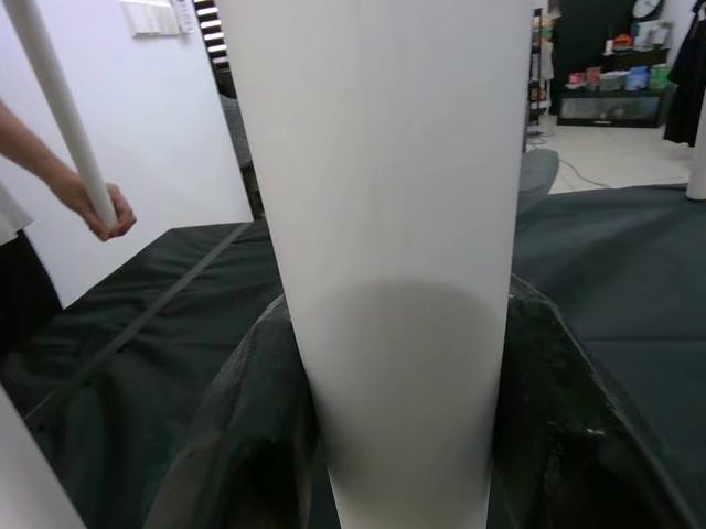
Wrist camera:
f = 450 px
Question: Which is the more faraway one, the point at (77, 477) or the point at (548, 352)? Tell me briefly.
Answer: It's the point at (77, 477).

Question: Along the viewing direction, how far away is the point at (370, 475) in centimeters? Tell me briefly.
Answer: It's roughly 7.1 centimetres from the lens.

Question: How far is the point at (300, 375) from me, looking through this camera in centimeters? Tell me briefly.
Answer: 6.7 centimetres.

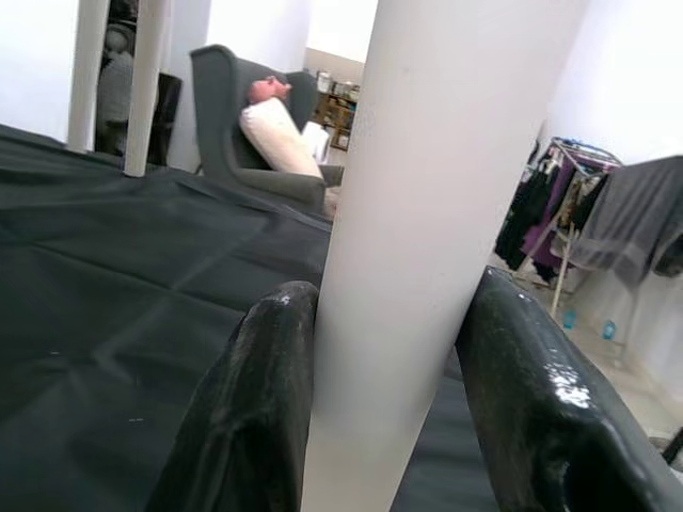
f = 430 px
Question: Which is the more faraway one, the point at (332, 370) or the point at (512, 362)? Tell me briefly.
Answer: It's the point at (332, 370).

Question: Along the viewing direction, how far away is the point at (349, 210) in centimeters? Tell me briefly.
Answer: It's roughly 7.9 centimetres from the lens.

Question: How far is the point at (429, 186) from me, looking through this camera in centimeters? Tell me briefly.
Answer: 7.1 centimetres.

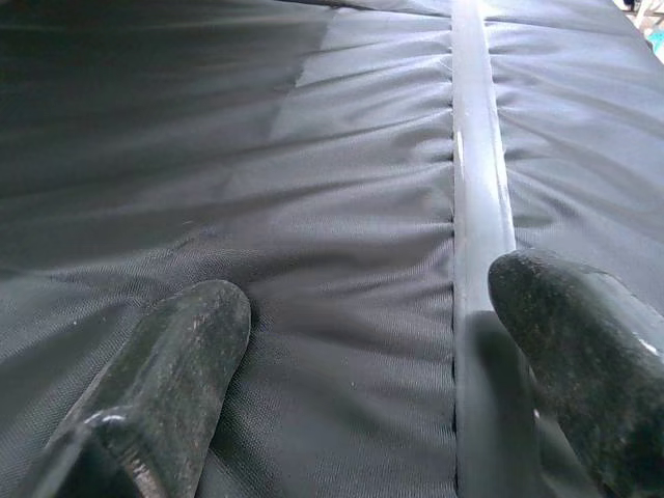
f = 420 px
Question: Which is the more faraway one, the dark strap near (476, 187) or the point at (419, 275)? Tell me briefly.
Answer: It's the dark strap near (476, 187).

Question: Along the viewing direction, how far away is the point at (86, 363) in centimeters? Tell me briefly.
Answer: It's roughly 9.8 centimetres from the lens.

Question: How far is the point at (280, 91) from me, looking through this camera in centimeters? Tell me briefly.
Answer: 19.0 centimetres.

